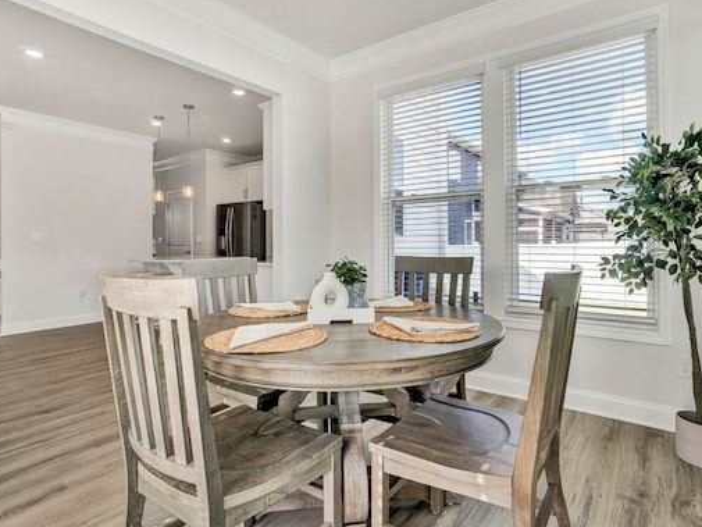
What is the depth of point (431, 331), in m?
1.439
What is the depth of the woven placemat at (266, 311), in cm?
193.3
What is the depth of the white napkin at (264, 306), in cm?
204.5
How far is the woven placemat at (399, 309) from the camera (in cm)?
203.3
